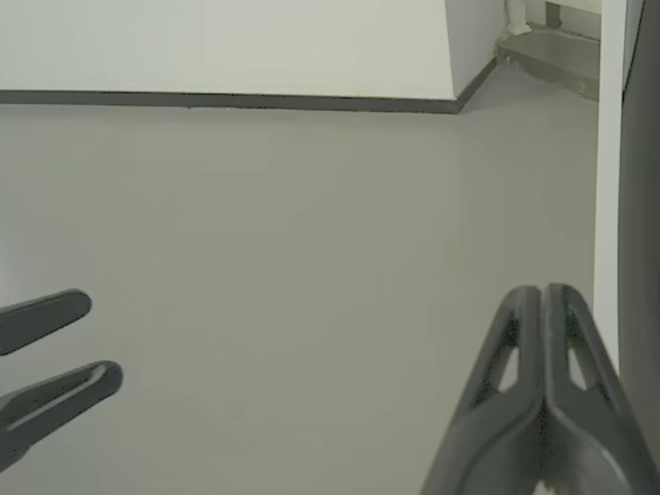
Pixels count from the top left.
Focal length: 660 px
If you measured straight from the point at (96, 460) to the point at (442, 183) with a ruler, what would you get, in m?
0.718 m
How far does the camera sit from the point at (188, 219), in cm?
That's 126.5 cm.
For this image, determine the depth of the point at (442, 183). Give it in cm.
Its depth is about 125.2 cm.
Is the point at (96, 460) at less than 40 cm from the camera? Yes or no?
no
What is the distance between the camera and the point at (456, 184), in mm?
1236 mm.
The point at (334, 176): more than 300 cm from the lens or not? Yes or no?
no
